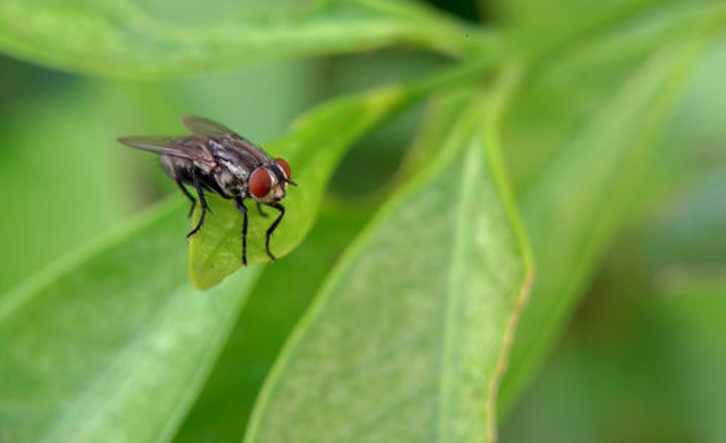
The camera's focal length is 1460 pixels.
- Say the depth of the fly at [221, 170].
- About 8.1 centimeters
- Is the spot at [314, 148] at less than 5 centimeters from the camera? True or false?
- False
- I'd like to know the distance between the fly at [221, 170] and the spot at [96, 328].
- About 1.1 centimeters
